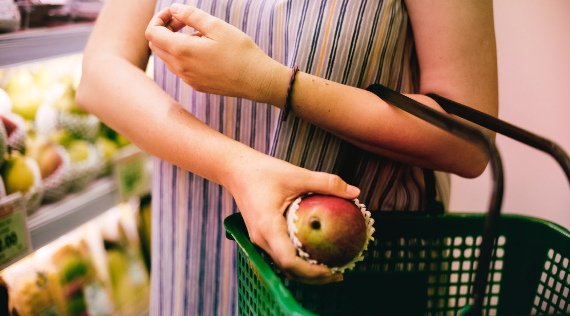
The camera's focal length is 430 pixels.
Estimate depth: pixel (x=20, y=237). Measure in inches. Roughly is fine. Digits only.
23
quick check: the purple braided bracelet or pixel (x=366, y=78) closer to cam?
purple braided bracelet
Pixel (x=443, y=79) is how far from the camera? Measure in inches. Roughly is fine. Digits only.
17
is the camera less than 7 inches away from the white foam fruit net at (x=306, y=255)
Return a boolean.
False
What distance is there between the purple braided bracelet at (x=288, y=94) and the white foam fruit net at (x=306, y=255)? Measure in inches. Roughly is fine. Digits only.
6
